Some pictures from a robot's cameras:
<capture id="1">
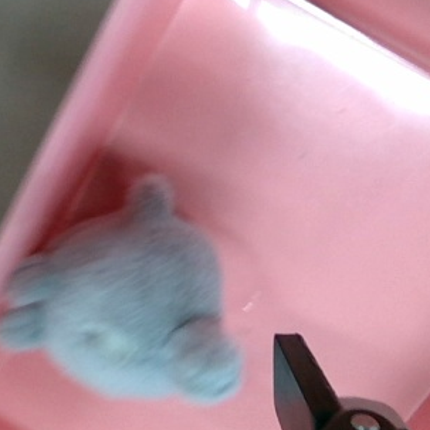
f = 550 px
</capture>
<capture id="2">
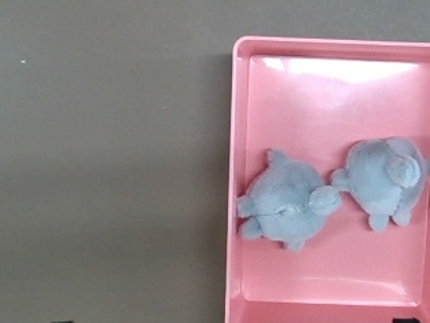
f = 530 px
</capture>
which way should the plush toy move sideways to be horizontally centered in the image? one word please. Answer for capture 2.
left

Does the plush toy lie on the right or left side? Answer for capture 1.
left

